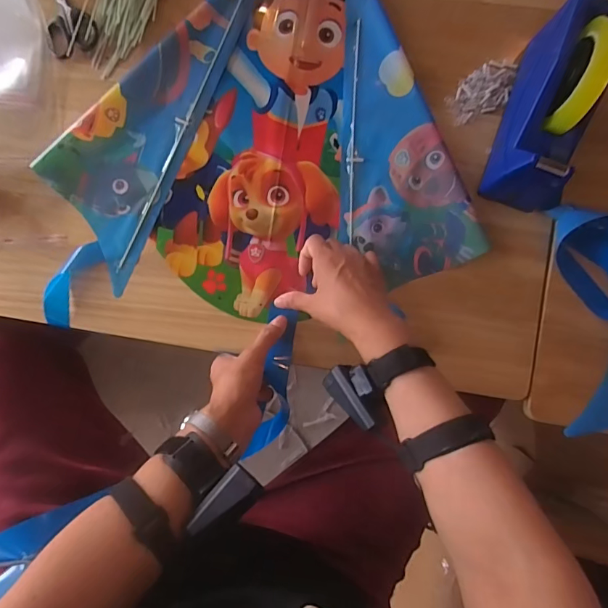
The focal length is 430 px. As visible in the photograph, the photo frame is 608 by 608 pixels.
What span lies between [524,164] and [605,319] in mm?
233

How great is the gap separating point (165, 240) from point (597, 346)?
1.777 feet

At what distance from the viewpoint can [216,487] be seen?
1.247 feet

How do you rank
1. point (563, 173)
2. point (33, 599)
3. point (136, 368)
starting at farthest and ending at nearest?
1. point (136, 368)
2. point (563, 173)
3. point (33, 599)

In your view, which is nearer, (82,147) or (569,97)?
(569,97)

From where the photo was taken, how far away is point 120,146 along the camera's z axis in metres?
0.53

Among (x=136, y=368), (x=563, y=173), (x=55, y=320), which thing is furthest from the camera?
(x=136, y=368)

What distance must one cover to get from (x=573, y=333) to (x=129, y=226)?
0.55 metres

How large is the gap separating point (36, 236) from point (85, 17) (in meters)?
0.27

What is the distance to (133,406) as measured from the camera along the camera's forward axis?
1078 millimetres

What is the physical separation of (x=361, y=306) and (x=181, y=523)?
25.4 centimetres

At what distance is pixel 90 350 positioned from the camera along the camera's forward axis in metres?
1.04

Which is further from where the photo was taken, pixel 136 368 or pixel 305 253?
pixel 136 368

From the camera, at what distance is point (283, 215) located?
53.1 cm

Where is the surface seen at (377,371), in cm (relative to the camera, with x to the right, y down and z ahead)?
(6.7, 6.2, 39.2)

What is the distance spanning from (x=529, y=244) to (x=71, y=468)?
62.3 centimetres

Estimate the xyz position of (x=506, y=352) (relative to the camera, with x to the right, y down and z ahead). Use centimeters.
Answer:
(26.1, 6.4, 55.5)

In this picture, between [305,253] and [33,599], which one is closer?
[33,599]

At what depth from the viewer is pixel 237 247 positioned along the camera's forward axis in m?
0.53

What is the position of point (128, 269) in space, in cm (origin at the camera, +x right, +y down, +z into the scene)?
(-21.3, -4.2, 52.1)

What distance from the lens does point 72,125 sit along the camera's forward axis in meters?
0.52

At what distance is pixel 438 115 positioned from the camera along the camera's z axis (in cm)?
55.3

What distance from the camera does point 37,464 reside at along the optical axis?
0.48m
